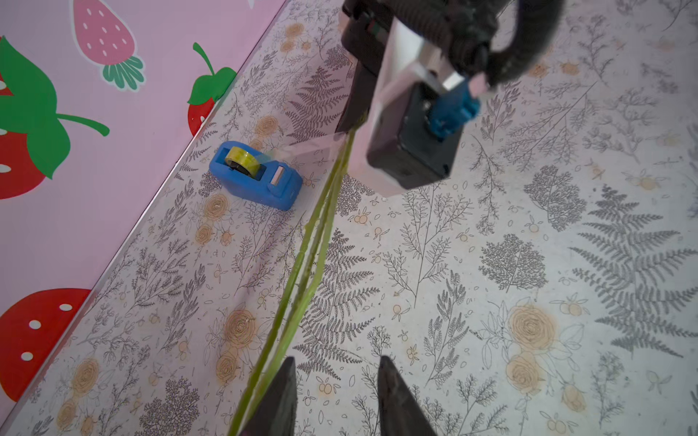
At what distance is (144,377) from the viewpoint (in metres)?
0.30

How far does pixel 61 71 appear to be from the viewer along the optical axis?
0.27 meters

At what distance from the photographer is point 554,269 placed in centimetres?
24.2

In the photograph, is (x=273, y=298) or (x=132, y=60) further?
(x=132, y=60)

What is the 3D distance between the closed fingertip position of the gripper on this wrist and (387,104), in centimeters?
10.6

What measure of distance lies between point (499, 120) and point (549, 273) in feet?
0.60

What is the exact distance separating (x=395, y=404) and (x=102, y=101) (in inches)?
17.53

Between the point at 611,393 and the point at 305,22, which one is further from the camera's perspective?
the point at 305,22

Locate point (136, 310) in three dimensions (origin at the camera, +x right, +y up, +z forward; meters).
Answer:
(-0.281, -0.109, 0.335)

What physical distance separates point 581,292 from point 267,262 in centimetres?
33.4

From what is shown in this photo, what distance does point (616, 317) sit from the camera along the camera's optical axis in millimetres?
219

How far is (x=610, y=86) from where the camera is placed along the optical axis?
0.29m

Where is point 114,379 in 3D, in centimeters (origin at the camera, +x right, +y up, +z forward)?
(-28.8, -18.2, 30.9)

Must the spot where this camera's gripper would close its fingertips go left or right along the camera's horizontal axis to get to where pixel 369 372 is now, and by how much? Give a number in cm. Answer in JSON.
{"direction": "right", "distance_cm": 2.9}

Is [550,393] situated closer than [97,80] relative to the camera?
Yes

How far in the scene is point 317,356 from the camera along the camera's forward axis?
263 mm

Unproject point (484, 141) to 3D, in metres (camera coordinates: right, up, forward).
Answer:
(0.179, 0.099, 0.303)

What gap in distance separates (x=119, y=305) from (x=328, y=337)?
312 mm

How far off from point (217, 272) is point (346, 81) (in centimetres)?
32.8

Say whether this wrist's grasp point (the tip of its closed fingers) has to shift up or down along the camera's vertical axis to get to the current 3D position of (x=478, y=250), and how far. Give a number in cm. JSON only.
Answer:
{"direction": "up", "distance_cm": 2.6}

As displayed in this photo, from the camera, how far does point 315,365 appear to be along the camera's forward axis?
26.1 cm

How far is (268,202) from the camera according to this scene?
328 mm

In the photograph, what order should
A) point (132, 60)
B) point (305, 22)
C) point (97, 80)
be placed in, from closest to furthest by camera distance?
1. point (97, 80)
2. point (132, 60)
3. point (305, 22)

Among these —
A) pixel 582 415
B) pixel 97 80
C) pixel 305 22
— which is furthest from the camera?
pixel 305 22

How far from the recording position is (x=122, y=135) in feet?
1.10

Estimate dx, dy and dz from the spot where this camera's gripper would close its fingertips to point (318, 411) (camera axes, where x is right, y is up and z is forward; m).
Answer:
(-0.022, -0.124, 0.151)
